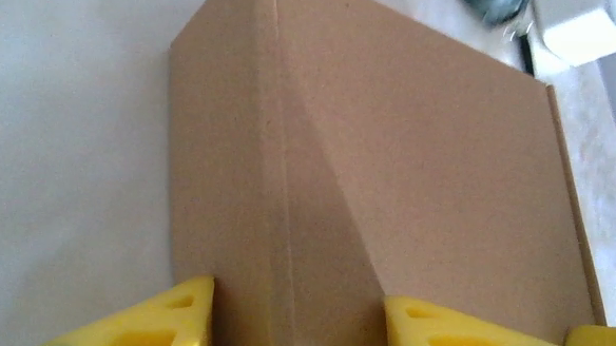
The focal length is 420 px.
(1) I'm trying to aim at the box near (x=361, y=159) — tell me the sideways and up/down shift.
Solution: right: 13 millimeters / up: 29 millimeters
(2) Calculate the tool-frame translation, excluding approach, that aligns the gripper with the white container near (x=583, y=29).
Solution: right: 209 millimeters / up: 24 millimeters
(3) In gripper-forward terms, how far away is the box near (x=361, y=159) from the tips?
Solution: 19 millimeters
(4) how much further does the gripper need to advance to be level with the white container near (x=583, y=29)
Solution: 252 millimeters
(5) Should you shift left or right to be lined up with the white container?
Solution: right
